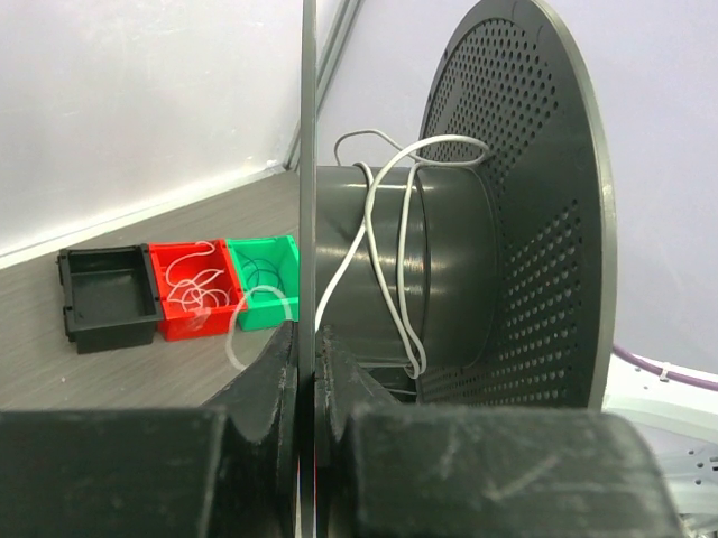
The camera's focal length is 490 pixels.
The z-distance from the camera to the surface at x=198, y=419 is 0.033 m.
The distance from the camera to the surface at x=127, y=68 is 0.653 m.
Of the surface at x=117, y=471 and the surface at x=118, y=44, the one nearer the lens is the surface at x=117, y=471.
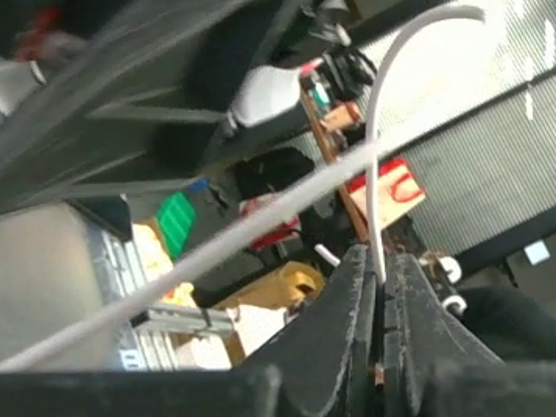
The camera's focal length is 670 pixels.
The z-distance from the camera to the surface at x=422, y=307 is 0.102 m.
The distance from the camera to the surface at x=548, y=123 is 3.665 m.
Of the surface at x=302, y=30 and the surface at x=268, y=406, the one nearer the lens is the surface at x=268, y=406.
